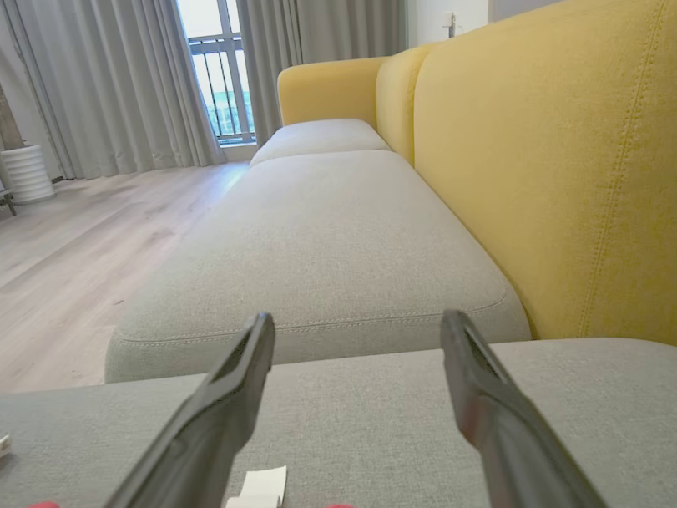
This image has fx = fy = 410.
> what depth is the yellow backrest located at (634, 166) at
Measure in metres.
The depth is 0.392 metres.
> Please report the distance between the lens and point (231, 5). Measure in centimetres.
333.6 centimetres, roughly.
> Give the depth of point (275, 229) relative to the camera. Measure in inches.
I'd estimate 28.2 inches.
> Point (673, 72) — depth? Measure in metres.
Somewhere near 0.363 metres.
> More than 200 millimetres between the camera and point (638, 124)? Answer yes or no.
yes
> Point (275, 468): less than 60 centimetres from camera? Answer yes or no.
yes
